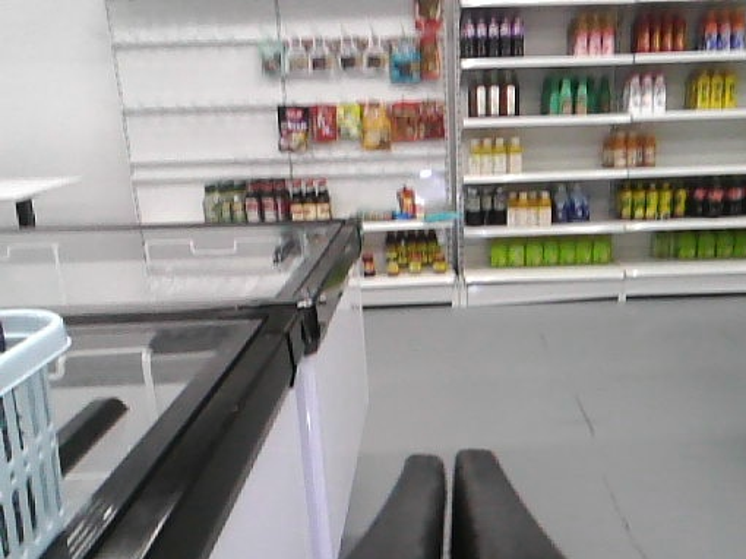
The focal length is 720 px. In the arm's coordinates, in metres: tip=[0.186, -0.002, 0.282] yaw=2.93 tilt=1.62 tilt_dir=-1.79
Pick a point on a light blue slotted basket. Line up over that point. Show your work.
Light blue slotted basket: at (27, 441)
Where the gripper would land: below the picture
Error right in the picture ≈ -0.249 m
Error up in the picture ≈ 0.291 m
Picture right, in the arm's axes = (cos(yaw), sin(yaw)) = (cos(2.93), sin(2.93)) = (-0.978, 0.210)
Picture up, in the arm's axes = (-sin(yaw), cos(yaw)) = (-0.210, -0.978)
Move = error right * picture right + error up * picture up = -0.249 * (-0.978, 0.210) + 0.291 * (-0.210, -0.978) = (0.182, -0.337) m
Target = tip + move = (0.186, -0.002) + (0.182, -0.337) = (0.368, -0.339) m
Length of the move = sqrt(0.182^2 + (-0.337)^2) = 0.383 m
Lined up to begin with (within 0.02 m)? 0.383 >= 0.02, so no
